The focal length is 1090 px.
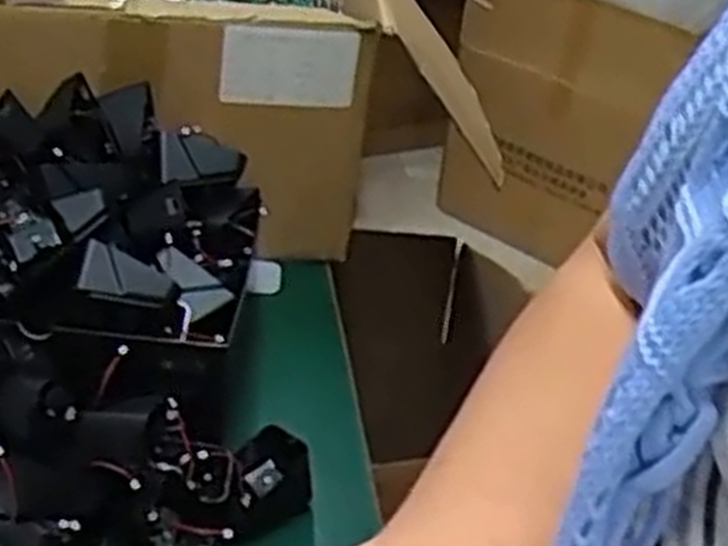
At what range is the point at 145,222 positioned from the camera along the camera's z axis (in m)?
0.73

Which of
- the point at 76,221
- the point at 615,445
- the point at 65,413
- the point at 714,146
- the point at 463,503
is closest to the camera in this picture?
the point at 615,445

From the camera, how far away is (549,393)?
311 millimetres

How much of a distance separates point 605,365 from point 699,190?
0.09 m

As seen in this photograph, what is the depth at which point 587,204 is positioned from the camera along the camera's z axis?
2.38 m

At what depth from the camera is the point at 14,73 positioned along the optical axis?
31.29 inches

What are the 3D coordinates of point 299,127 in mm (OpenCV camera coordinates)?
(-50, -112, 833)

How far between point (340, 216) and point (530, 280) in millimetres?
1648

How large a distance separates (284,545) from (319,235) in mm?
302

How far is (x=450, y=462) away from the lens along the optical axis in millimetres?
283

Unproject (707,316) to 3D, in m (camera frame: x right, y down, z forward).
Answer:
(0.060, 0.008, 0.198)

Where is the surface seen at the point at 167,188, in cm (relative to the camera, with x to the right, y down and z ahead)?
(-13.4, -5.7, 73.7)

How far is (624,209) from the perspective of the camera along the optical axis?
32.7 cm

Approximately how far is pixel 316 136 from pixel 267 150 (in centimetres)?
4.0

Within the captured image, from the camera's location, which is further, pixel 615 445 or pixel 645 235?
pixel 645 235

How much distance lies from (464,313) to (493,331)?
2.15 inches

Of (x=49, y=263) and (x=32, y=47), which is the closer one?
(x=49, y=263)

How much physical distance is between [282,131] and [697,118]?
1.861 feet

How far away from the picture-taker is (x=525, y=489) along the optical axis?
0.872 feet

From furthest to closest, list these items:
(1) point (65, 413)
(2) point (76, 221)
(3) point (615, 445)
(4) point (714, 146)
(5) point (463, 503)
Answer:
(2) point (76, 221)
(1) point (65, 413)
(5) point (463, 503)
(4) point (714, 146)
(3) point (615, 445)

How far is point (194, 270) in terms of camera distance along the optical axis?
71.2 cm

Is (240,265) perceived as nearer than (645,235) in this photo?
No

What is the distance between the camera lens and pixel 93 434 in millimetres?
585
